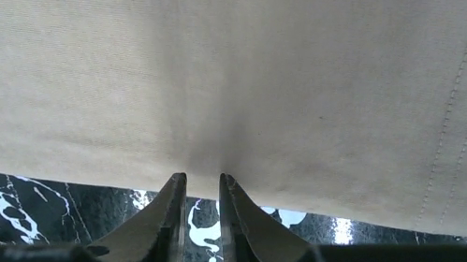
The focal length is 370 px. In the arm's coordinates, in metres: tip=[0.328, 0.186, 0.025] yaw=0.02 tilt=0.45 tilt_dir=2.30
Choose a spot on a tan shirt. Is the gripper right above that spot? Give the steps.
Tan shirt: at (202, 46)
Where the gripper would land: (209, 166)
Gap right in the picture ≈ -0.002 m
Gap up in the picture ≈ 0.053 m
Picture right, in the arm's axes = (cos(yaw), sin(yaw)) = (cos(0.02), sin(0.02)) = (1.000, 0.020)
Picture up, in the arm's axes = (-sin(yaw), cos(yaw)) = (-0.020, 1.000)
Move = gap right × picture right + gap up × picture up = -0.002 × (1.000, 0.020) + 0.053 × (-0.020, 1.000) = (-0.003, 0.053) m
New position = tip + move = (0.328, 0.186) + (-0.003, 0.053) = (0.325, 0.239) m
Length of the move = √((-0.003)² + 0.053²) = 0.053 m
Lined up (within 0.02 m)? 0.053 ≥ 0.02, so no
